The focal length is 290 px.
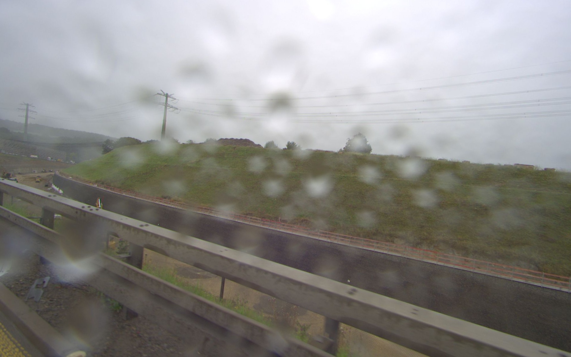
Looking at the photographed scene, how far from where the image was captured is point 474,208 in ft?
141

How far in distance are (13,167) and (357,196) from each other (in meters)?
47.4

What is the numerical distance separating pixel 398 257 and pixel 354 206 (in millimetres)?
14174

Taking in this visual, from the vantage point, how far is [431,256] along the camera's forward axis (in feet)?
127

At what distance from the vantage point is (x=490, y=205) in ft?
139

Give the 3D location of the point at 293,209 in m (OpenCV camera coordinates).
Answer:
(1.15, 4.17, 54.59)

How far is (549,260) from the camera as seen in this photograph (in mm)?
32946

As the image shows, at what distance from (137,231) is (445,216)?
61278 mm

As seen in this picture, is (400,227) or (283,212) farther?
(283,212)

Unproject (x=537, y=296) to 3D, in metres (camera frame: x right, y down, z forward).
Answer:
(25.63, 10.81, 30.01)

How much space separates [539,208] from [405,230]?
692 inches

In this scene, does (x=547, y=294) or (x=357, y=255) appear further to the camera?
(x=357, y=255)

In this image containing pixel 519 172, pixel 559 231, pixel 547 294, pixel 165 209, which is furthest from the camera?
pixel 165 209

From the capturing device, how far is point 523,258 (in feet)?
113

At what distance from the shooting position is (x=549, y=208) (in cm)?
3948

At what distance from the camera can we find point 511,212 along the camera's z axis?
40447 millimetres

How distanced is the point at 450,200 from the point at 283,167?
133ft

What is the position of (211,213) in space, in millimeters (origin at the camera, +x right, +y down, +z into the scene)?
(-15219, 5185, 59285)

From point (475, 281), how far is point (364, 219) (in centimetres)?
1725

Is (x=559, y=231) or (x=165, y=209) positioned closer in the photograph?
(x=559, y=231)

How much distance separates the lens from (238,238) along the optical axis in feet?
176

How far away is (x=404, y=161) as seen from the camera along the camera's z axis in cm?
6212

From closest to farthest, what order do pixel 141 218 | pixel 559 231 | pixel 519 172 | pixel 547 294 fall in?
pixel 547 294, pixel 559 231, pixel 519 172, pixel 141 218
